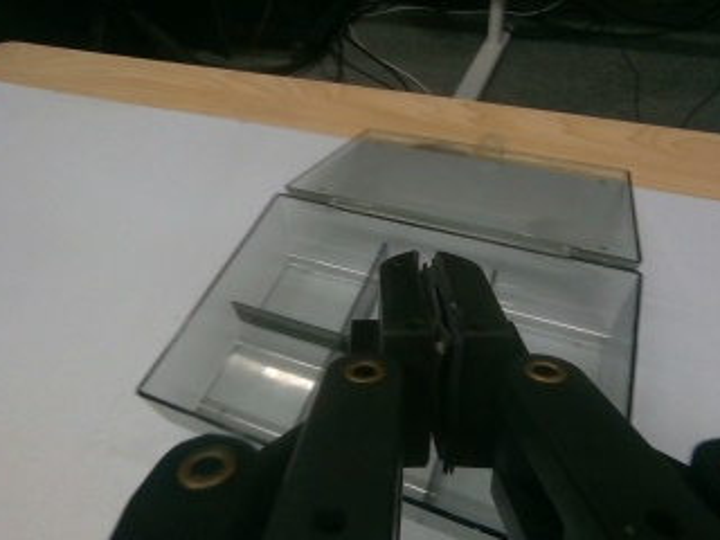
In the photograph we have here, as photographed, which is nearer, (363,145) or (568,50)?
(363,145)

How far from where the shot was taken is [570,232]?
27.3 cm

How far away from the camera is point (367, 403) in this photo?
0.214ft

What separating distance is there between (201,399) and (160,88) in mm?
354

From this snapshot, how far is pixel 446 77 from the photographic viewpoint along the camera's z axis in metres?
1.54

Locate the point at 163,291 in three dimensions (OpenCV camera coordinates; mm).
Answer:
(-116, 13, 292)

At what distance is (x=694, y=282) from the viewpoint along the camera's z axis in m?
0.26

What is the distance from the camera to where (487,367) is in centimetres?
7.7

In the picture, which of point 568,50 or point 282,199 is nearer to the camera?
point 282,199

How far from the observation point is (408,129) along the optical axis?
398 mm

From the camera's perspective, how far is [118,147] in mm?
388

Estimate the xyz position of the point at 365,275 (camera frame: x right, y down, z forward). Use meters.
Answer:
(0.003, 0.003, 0.277)

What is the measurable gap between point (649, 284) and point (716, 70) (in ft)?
5.14

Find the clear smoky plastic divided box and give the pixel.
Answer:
(273, 280)

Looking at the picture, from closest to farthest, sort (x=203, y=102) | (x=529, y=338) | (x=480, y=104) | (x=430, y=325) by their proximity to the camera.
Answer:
1. (x=430, y=325)
2. (x=529, y=338)
3. (x=480, y=104)
4. (x=203, y=102)

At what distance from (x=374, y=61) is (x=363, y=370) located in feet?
5.71

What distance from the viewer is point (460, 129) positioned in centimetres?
39.1

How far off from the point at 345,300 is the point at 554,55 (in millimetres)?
1583
